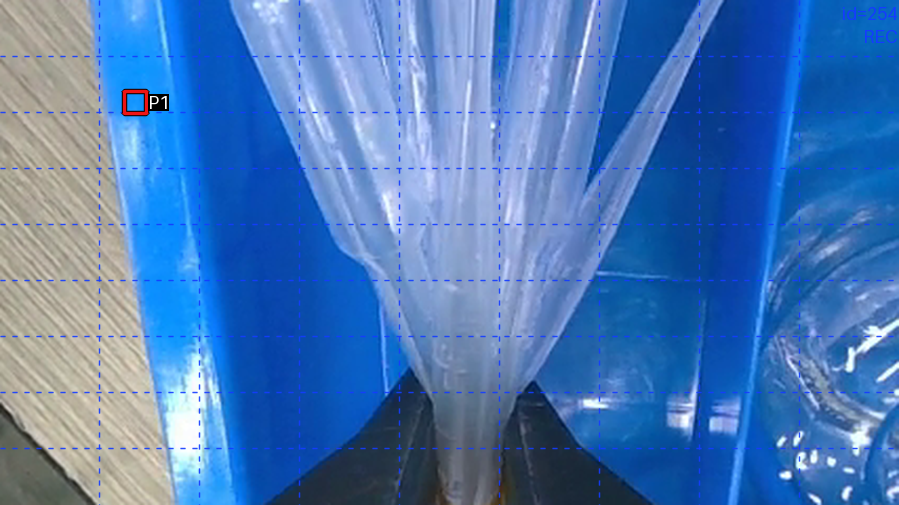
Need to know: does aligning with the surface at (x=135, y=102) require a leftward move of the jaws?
Yep
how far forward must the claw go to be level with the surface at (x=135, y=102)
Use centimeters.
0.5 cm
